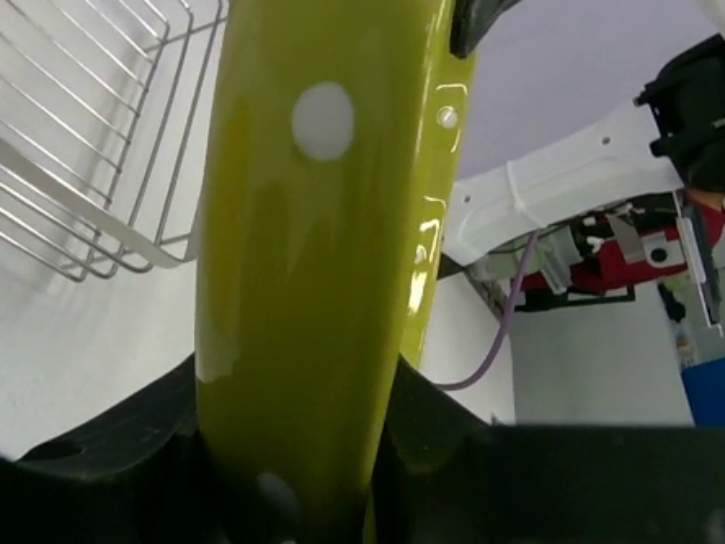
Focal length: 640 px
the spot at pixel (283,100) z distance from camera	71 mm
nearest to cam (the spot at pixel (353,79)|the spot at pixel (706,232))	the spot at pixel (353,79)
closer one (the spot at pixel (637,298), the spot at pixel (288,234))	the spot at pixel (288,234)
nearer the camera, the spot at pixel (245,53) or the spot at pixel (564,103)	the spot at pixel (245,53)
